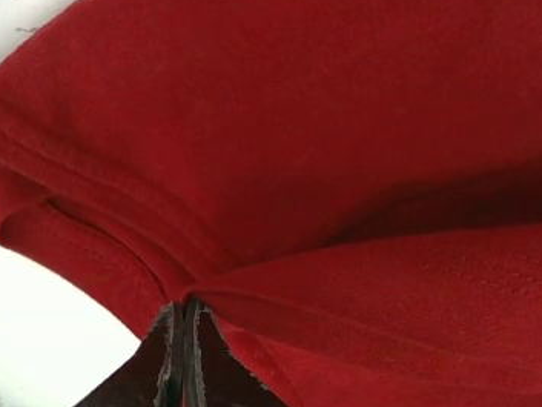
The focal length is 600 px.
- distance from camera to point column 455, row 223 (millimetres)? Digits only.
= 170
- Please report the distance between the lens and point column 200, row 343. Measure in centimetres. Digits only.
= 11.1
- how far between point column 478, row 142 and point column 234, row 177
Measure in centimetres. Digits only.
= 6.4
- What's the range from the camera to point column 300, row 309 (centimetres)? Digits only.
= 15.7
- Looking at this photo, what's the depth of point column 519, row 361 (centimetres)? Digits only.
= 15.8
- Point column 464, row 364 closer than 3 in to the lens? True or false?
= False.
